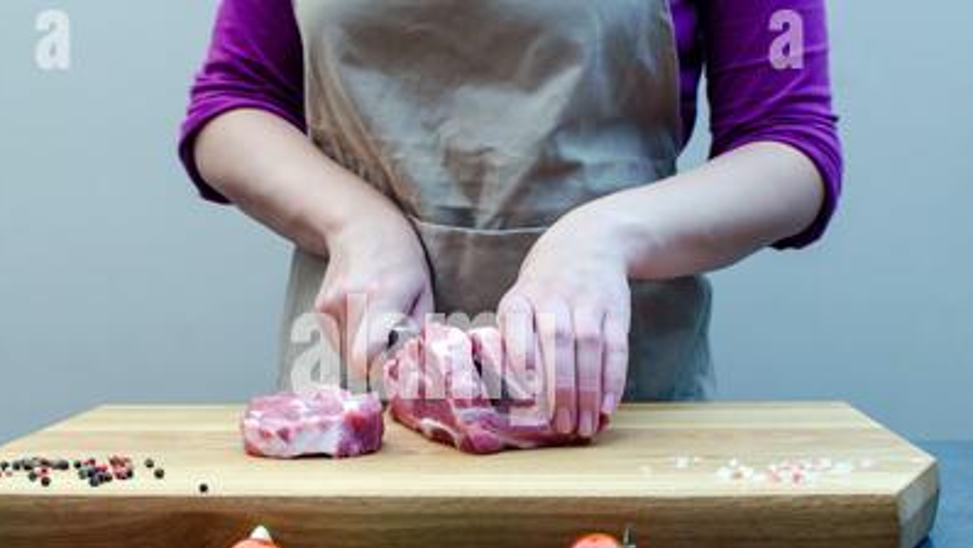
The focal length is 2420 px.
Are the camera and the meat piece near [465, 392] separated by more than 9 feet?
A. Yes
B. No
B
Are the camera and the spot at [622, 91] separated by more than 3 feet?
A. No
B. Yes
B
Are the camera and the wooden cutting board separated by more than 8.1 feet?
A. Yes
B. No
B
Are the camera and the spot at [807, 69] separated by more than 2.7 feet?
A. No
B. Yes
B
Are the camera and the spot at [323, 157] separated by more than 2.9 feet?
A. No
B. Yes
B
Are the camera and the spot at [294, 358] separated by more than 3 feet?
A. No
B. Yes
B
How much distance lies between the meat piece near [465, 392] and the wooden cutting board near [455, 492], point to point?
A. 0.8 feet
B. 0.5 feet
B
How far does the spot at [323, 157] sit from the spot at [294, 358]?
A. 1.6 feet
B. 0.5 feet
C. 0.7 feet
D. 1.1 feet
B
